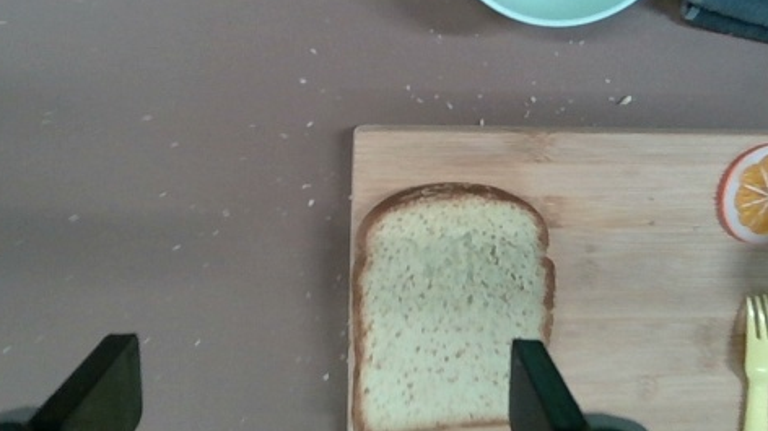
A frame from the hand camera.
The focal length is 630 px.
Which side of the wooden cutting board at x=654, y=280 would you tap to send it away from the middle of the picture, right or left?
left
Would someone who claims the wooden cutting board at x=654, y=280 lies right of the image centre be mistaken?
no
